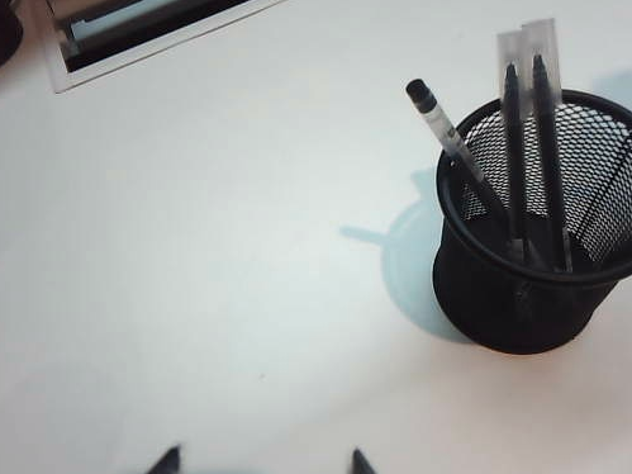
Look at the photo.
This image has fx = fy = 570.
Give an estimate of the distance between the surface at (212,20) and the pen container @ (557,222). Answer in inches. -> 12.0
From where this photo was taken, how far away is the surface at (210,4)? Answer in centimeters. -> 44.7
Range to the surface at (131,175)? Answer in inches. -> 14.9
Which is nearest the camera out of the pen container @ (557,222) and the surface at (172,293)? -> pen container @ (557,222)
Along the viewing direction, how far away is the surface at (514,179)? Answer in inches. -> 9.7
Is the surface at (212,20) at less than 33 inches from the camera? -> Yep
